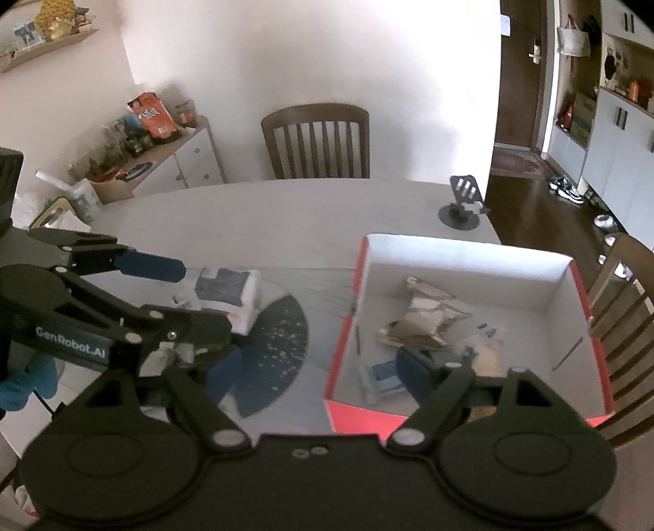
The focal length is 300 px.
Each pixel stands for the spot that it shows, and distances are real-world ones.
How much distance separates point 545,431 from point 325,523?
0.169 feet

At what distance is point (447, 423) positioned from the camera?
62 millimetres

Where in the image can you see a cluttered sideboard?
(164, 163)

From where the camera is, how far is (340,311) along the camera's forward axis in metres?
0.398

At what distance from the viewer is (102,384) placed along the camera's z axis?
0.218 feet

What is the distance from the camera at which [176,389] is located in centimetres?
7.2

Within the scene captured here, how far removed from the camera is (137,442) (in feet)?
0.158

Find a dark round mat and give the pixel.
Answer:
(278,339)

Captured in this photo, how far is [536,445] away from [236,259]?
0.505 metres

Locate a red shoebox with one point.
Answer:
[341,347]

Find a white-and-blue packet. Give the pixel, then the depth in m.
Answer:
(233, 290), 0.365 m

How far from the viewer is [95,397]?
61 millimetres

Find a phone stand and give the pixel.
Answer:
(464, 204)

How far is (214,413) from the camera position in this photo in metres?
0.064

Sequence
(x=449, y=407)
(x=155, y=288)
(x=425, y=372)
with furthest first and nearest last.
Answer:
1. (x=155, y=288)
2. (x=425, y=372)
3. (x=449, y=407)

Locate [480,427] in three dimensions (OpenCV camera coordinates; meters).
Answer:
(0.037, 0.033, 0.055)

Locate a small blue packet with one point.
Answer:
(380, 376)

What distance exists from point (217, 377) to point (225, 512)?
0.205ft

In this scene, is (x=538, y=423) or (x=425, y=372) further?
(x=425, y=372)

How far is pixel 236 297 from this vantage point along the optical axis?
0.363 m

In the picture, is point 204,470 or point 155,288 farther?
point 155,288

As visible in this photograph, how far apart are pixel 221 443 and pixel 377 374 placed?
29.7 centimetres

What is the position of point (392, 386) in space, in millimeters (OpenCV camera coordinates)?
(83, 118, 312)
